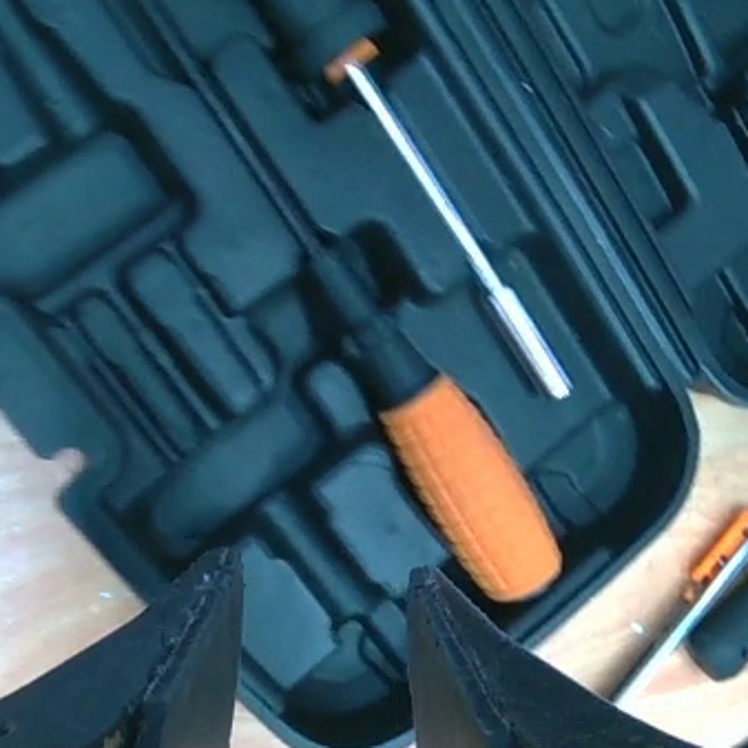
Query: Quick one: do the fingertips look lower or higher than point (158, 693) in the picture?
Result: higher
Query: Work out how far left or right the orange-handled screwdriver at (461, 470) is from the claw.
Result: 0.034 meters right
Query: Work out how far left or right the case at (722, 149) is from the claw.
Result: 0.108 meters right
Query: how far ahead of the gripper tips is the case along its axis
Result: 0.142 meters
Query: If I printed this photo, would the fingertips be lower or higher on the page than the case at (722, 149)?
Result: lower
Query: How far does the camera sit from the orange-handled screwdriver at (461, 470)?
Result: 0.220 meters
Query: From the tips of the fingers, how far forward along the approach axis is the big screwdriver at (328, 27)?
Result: 0.131 meters
